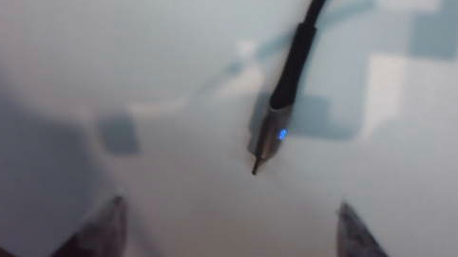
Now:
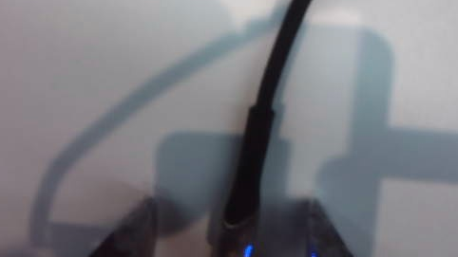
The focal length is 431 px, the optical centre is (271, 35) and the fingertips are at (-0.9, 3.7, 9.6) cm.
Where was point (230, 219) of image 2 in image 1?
[273, 105]
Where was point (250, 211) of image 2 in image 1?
[288, 103]
